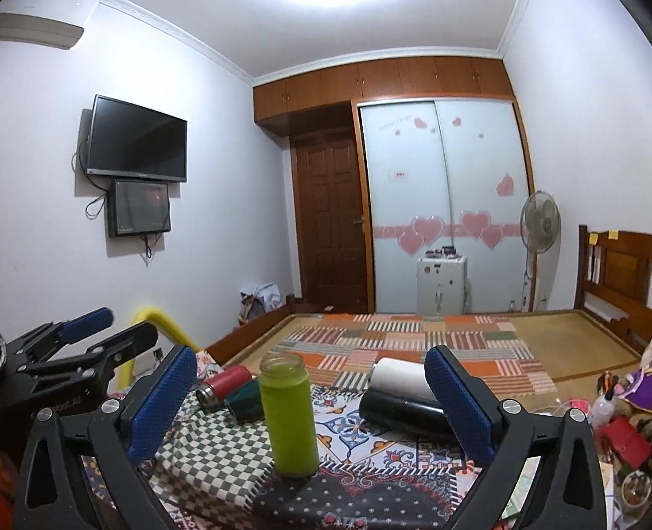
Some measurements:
Measured in 3D, the distance from the surface at x=519, y=230 to the surface at x=430, y=89 is 1.42 m.
The estimated depth of the surface at x=293, y=52 from the camera is 1.92 m.
Taking depth into account, the surface at x=165, y=373 and the surface at x=247, y=320 are 2.16 m apart.
Between the surface at x=165, y=373 and the surface at x=247, y=320, the greater distance from the camera belongs to the surface at x=247, y=320.
The camera is separated from the surface at x=430, y=89 by 1.92 m.
